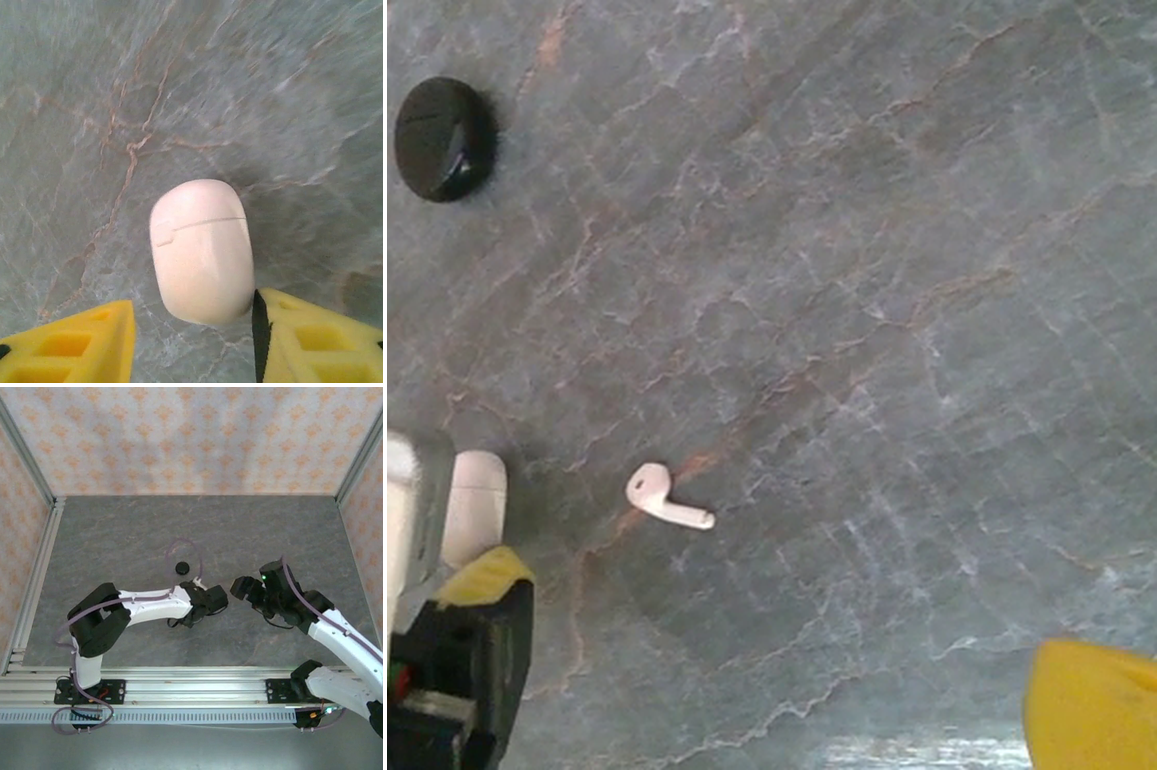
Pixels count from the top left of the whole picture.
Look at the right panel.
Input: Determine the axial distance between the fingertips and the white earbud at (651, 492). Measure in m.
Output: ~0.165 meters
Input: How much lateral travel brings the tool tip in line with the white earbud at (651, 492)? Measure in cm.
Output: 1.5 centimeters left
